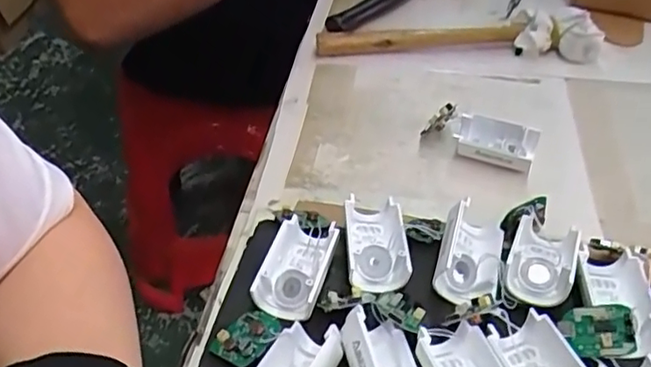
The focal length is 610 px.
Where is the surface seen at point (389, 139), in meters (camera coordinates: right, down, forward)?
(0.050, -0.034, 0.466)

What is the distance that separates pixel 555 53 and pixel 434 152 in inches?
7.39

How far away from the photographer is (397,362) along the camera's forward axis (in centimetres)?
30.8

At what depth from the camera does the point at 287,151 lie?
452 millimetres

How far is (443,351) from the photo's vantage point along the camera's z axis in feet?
1.014

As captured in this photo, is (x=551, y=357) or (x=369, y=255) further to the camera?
(x=369, y=255)

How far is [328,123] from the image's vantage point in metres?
0.487

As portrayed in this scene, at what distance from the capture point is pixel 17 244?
0.295m

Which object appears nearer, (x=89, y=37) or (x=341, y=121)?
(x=341, y=121)

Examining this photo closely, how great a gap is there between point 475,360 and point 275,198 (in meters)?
0.178

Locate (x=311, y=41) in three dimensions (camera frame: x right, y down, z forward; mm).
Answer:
(-13, -130, 555)

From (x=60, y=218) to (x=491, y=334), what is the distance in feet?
0.759

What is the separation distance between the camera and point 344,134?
1.560ft

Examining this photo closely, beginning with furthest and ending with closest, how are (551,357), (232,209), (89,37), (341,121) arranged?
1. (232,209)
2. (89,37)
3. (341,121)
4. (551,357)

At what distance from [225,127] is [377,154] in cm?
57.1

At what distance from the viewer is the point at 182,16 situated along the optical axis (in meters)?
0.787

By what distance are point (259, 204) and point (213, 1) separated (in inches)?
17.74

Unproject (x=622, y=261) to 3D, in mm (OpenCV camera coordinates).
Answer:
(169, 44, 340)

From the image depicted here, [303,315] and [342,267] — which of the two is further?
[342,267]

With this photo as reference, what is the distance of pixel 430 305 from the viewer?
32.3 centimetres

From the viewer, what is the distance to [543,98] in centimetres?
51.5

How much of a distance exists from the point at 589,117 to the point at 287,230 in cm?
29.2

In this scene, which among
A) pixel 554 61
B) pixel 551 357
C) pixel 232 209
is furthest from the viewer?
pixel 232 209
